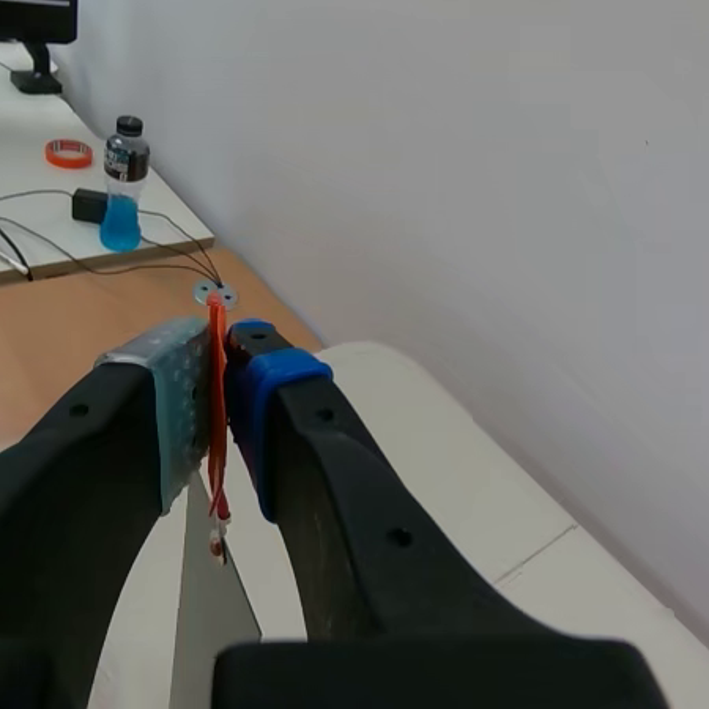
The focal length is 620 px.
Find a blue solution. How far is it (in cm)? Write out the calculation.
Pixel: (118, 229)
Opposite edges: (120, 196), (120, 251)
Span in pixels = 251 − 196 = 55 px
Actual span ≈ 9.3 cm
Depth = focal length × actual span / span in pixels = 620 × 9.3 / 55 = 104.8 cm
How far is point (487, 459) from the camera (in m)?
0.580
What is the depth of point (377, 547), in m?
0.064
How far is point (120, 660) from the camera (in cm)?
38.0
